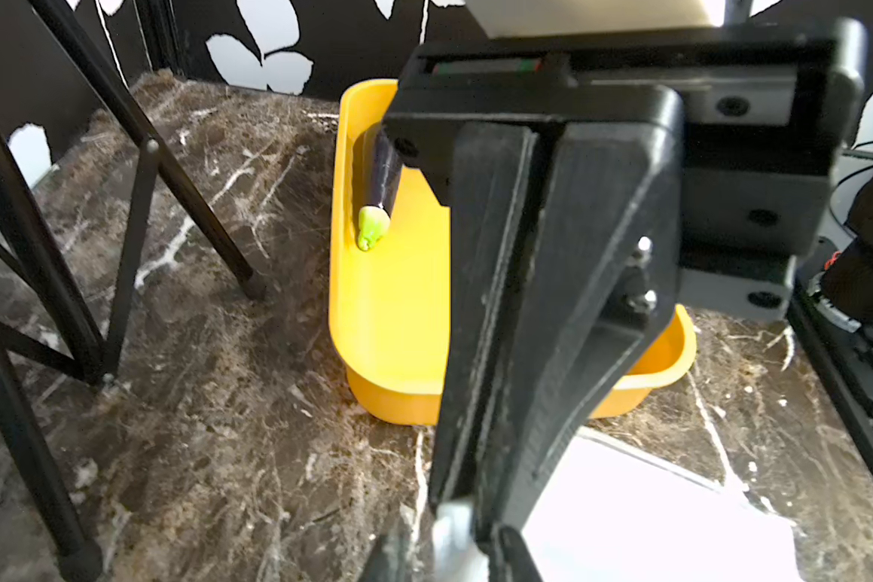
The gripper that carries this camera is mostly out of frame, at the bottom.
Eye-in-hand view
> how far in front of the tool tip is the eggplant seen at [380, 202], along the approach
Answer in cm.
38.3 centimetres
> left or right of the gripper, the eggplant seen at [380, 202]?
Left
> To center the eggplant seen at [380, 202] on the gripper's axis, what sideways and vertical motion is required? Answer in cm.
5.5 centimetres left, then 7.9 centimetres down
